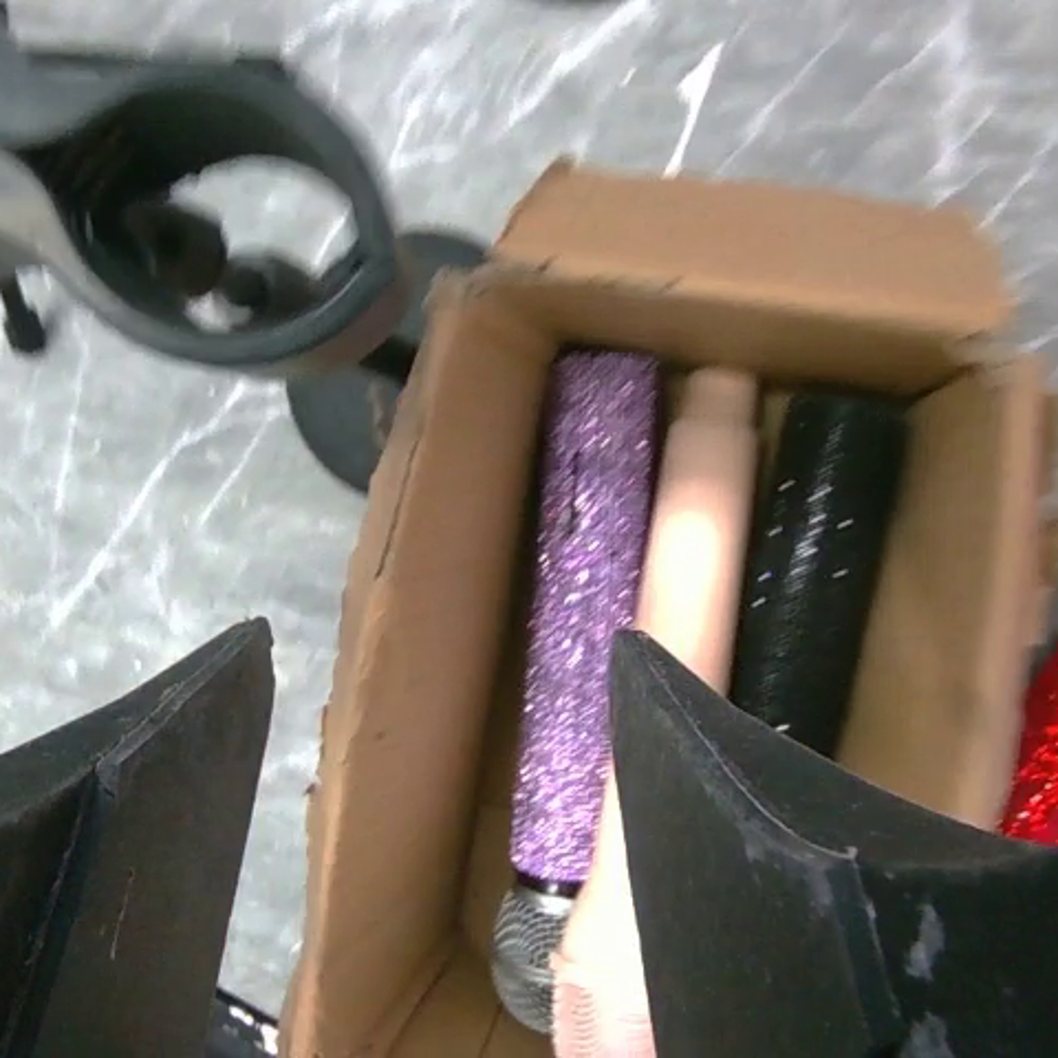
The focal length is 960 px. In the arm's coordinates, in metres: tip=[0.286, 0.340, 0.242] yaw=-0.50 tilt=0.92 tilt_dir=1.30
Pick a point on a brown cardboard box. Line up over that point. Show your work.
Brown cardboard box: at (757, 232)
Spot straight below the gripper: (616, 585)
Gap right in the image ~ 0.048 m
Gap up in the image ~ 0.096 m
Image right, in the arm's axes = (cos(yaw), sin(yaw)) = (cos(-0.50), sin(-0.50)) = (0.878, -0.479)
Image up, in the arm's axes = (-sin(yaw), cos(yaw)) = (0.479, 0.878)
Move = gap right * image right + gap up * image up = 0.048 * (0.878, -0.479) + 0.096 * (0.479, 0.878) = (0.088, 0.061) m
Target = tip + move = (0.286, 0.340) + (0.088, 0.061) = (0.374, 0.401) m
Distance to move = sqrt(0.088**2 + 0.061**2) = 0.107 m
Lined up to begin with (within 0.02 m)? 0.107 >= 0.02, so no
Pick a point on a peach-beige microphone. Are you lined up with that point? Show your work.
Peach-beige microphone: at (695, 532)
Spot straight below the gripper: (616, 585)
Gap right in the image ~ 0.027 m
Gap up in the image ~ 0.018 m
Image right, in the arm's axes = (cos(yaw), sin(yaw)) = (cos(-0.50), sin(-0.50)) = (0.878, -0.479)
Image up, in the arm's axes = (-sin(yaw), cos(yaw)) = (0.479, 0.878)
Move = gap right * image right + gap up * image up = 0.027 * (0.878, -0.479) + 0.018 * (0.479, 0.878) = (0.032, 0.003) m
Target = tip + move = (0.286, 0.340) + (0.032, 0.003) = (0.318, 0.343) m
Distance to move = sqrt(0.032**2 + 0.003**2) = 0.032 m
Lined up (within 0.02 m)? 0.032 >= 0.02, so no
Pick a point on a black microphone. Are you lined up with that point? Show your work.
Black microphone: at (825, 554)
Spot straight below the gripper: (616, 585)
Gap right in the image ~ 0.068 m
Gap up in the image ~ 0.011 m
Image right, in the arm's axes = (cos(yaw), sin(yaw)) = (cos(-0.50), sin(-0.50)) = (0.878, -0.479)
Image up, in the arm's axes = (-sin(yaw), cos(yaw)) = (0.479, 0.878)
Move = gap right * image right + gap up * image up = 0.068 * (0.878, -0.479) + 0.011 * (0.479, 0.878) = (0.065, -0.023) m
Target = tip + move = (0.286, 0.340) + (0.065, -0.023) = (0.351, 0.317) m
Distance to move = sqrt(0.065**2 + (-0.023)**2) = 0.069 m
Lined up (within 0.02 m)? 0.069 >= 0.02, so no
